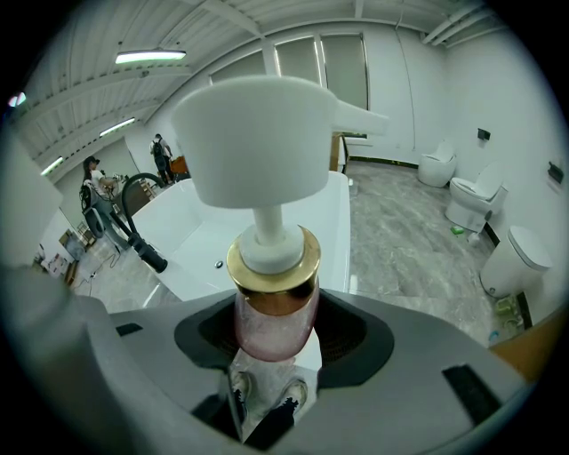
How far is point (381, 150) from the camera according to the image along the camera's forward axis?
6.644ft

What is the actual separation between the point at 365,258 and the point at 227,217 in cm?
106.7

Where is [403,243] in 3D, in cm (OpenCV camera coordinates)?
(92.7, 15.1, 84.8)

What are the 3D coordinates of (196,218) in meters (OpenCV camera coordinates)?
(-0.817, -0.061, 1.117)

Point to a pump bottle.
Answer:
(275, 313)

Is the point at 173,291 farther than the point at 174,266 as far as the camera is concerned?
No

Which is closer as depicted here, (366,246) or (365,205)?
(366,246)

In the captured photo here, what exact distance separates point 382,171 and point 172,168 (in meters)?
5.287

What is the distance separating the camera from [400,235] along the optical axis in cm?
90.9

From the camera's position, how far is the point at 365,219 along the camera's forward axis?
3.644 ft

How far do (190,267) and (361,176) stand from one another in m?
2.318

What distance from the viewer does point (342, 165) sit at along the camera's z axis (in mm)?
1310

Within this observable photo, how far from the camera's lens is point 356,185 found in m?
1.601

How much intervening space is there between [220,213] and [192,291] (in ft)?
2.786

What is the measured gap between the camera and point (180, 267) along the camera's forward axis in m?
0.303

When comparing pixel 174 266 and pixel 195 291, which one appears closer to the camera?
pixel 195 291

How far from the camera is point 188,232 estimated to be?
3.471 ft

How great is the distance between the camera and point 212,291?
0.251 metres
